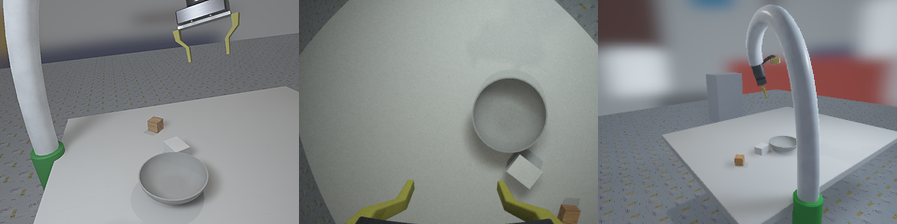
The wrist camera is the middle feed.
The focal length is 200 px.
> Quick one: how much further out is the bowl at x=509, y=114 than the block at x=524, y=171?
51 millimetres
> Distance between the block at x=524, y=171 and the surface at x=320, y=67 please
695 millimetres
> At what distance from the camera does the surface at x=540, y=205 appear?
350 millimetres
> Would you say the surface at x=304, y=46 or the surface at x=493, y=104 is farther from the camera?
the surface at x=304, y=46
